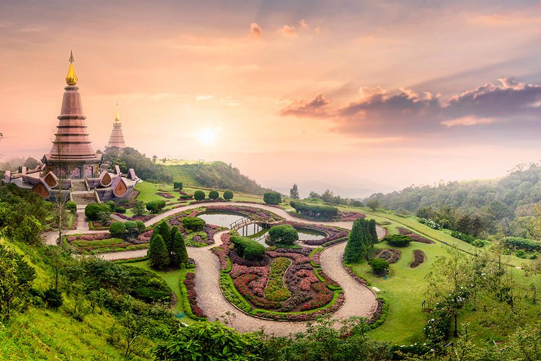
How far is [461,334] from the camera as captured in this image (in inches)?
468

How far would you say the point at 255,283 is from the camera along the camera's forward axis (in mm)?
24590

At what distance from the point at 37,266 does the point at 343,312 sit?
56.8 feet

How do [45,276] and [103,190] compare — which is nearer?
[45,276]

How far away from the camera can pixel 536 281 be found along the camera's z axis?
22262mm

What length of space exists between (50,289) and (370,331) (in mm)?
16359

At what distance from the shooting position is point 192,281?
78.5 feet

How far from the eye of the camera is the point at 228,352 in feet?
27.5

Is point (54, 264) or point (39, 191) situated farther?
point (39, 191)

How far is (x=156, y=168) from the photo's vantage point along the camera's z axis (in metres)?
73.4

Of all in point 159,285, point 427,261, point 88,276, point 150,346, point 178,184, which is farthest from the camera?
point 178,184

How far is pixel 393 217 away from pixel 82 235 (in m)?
38.5

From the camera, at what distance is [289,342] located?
13.0m

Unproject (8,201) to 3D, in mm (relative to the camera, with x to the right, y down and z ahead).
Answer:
(-19490, 1589, 24217)

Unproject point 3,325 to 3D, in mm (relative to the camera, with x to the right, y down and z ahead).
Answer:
(-6317, 3442, 7681)

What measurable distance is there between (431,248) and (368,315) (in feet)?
47.6

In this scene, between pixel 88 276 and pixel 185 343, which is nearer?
pixel 185 343

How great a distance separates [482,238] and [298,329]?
33.5m

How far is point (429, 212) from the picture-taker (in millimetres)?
47294

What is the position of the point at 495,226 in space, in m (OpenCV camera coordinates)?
(38.38, 7.97, 54.93)

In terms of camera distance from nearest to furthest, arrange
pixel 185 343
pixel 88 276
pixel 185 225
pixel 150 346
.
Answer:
1. pixel 185 343
2. pixel 150 346
3. pixel 88 276
4. pixel 185 225

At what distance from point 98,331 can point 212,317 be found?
29.4ft

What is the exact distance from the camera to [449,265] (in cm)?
1845
